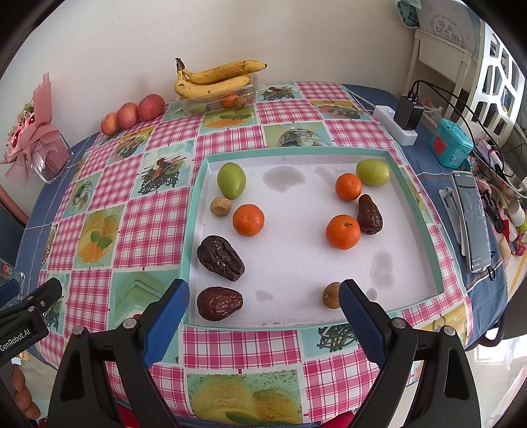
[request] How long is the date near (216,254) physically?
[reply] Approximately 5cm
[request] checking depth order, the white tray or the small tan fruit near (330,296) nearer the camera?
[reply] The small tan fruit
[request] How wide do my fingers need to spread to hold the date near (216,254)?
[reply] Approximately 3cm
[request] Width of the green fruit near (231,175) please.
[reply] Approximately 4cm
[request] What's the camera's distance to the green fruit near (231,175)?
[reply] Approximately 25cm
[request] Q: distance between the date near (216,254) and the white tray near (290,262)?
[reply] Approximately 8cm
